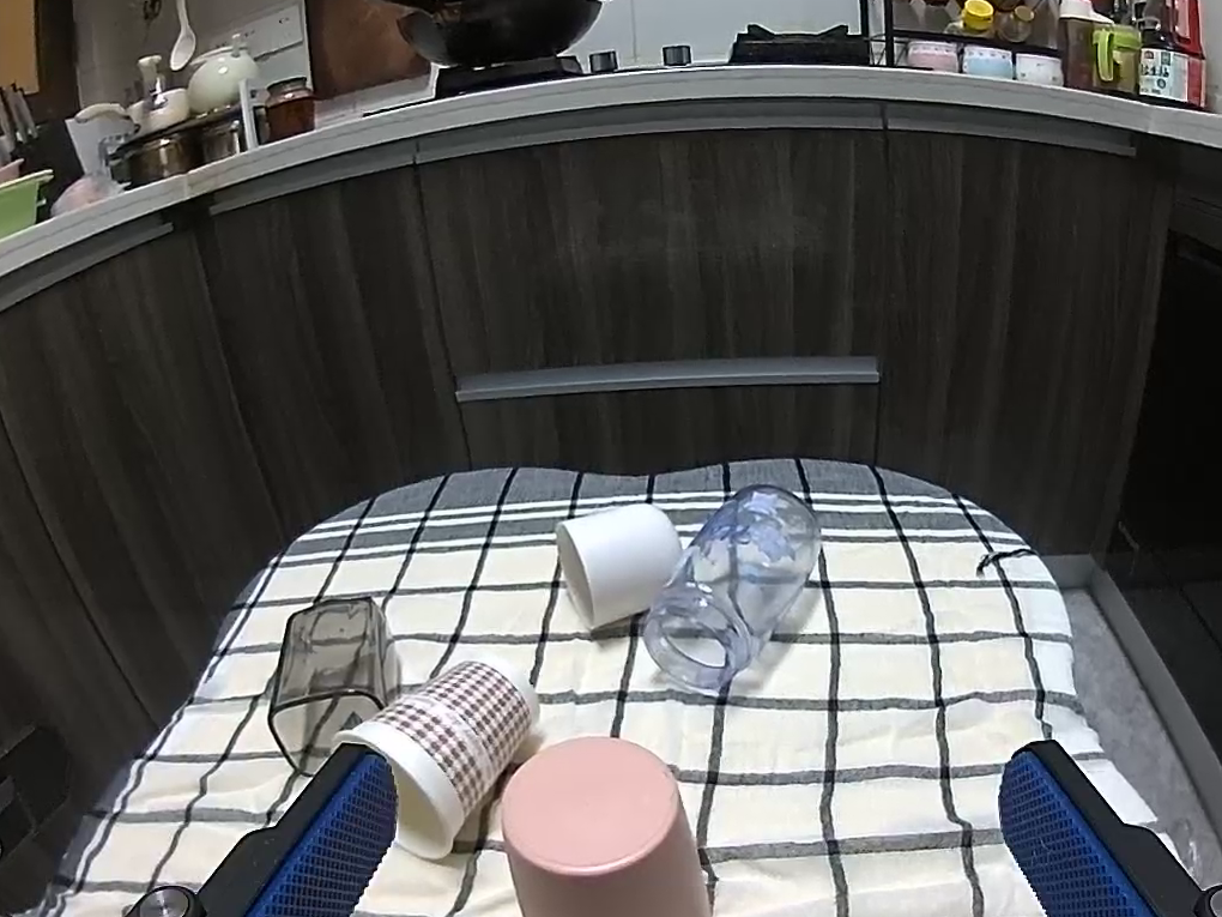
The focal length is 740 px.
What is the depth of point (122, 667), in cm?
71.9
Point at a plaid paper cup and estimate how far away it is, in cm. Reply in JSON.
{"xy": [448, 748], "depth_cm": 30.6}
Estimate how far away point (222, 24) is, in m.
1.04
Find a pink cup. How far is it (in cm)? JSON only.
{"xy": [610, 898], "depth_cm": 20.5}
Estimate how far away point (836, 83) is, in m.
0.73
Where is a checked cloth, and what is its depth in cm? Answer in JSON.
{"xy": [867, 856], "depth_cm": 30.6}
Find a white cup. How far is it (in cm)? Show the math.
Location: (618, 553)
Edge pixels: (606, 506), (637, 616)
Apparent size = √((637 − 606)² + (616 − 506)²) = 114 px
True size ≈ 6.9 cm
Depth = focal length × true size / apparent size = 740 × 6.9 / 114 = 44.8 cm
